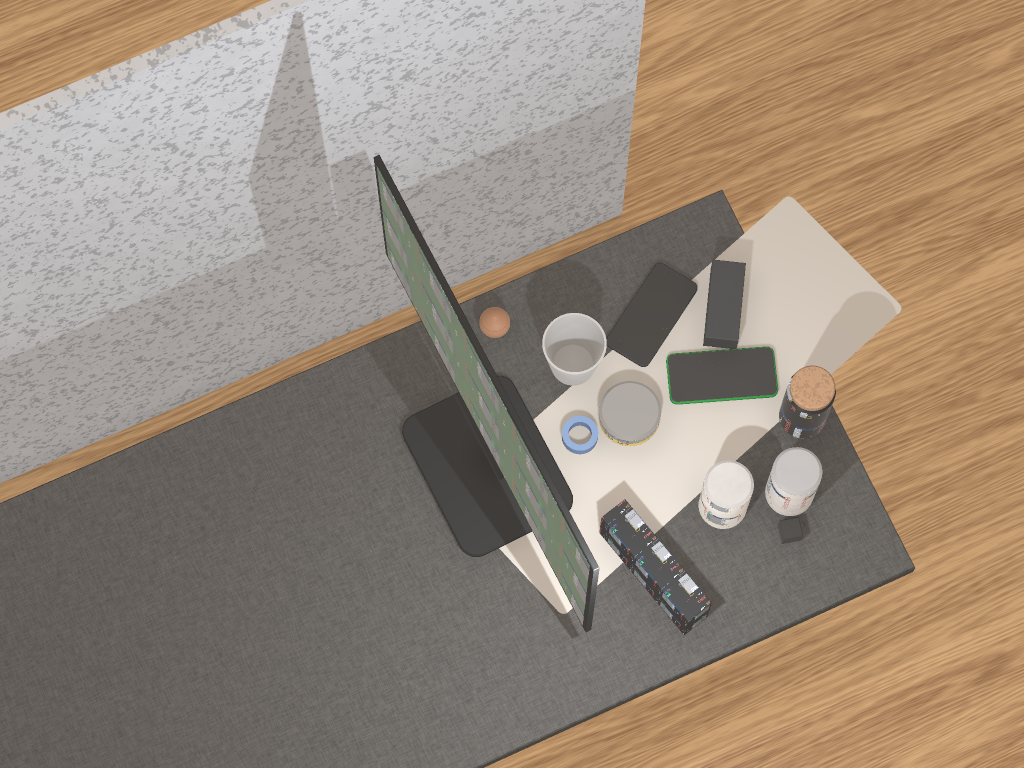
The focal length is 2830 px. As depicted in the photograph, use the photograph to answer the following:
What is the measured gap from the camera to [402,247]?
359.8 centimetres

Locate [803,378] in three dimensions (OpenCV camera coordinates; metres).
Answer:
(0.386, -0.007, 3.752)

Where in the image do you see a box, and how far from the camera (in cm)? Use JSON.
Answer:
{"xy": [654, 567], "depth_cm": 373.6}

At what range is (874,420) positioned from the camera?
15.533 feet

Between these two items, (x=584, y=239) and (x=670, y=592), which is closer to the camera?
(x=670, y=592)

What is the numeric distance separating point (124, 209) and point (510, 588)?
73.7cm

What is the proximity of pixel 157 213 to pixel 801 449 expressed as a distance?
3.117ft

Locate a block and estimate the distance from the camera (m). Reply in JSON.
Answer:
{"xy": [724, 304], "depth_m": 3.892}

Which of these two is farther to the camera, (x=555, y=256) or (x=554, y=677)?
(x=555, y=256)

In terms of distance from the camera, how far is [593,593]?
11.282 feet

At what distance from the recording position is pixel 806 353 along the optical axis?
154.12 inches

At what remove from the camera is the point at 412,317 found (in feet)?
15.701

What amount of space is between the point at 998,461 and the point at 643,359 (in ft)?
3.409

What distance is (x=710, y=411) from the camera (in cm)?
389.1

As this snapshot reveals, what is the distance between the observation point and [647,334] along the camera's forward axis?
391.4 centimetres

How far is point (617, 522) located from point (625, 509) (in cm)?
2.1

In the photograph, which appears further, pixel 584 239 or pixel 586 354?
pixel 584 239

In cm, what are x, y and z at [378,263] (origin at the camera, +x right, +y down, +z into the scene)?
(-21.3, -19.3, 452.3)

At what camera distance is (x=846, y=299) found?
12.917 ft
